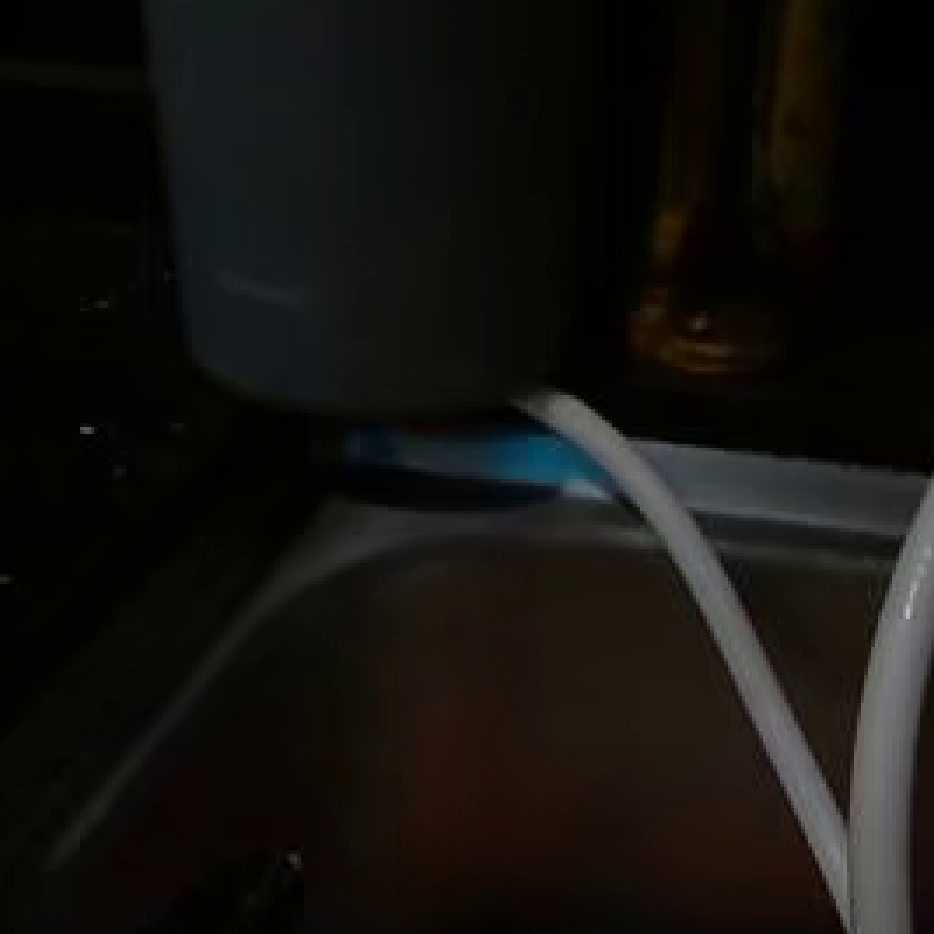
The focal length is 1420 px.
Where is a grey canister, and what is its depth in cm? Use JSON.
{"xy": [362, 22], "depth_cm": 31.6}
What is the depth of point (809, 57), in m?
0.361
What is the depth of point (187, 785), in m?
0.311
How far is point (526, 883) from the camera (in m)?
0.433
